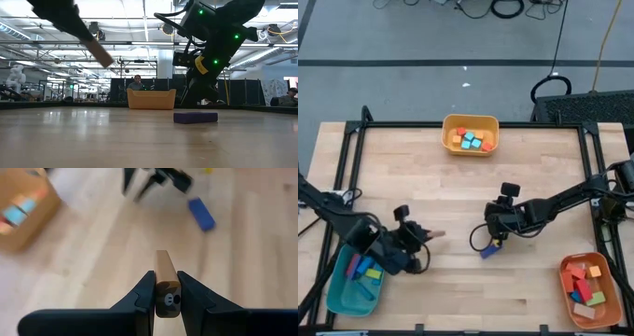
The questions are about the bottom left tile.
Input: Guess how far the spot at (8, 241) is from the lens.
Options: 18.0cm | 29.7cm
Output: 29.7cm
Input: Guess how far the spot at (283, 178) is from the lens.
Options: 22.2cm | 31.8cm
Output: 31.8cm
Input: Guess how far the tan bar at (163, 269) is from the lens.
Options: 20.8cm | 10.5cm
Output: 10.5cm
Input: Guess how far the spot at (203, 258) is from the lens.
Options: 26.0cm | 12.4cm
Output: 26.0cm
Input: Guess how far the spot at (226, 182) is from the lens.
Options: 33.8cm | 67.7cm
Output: 33.8cm
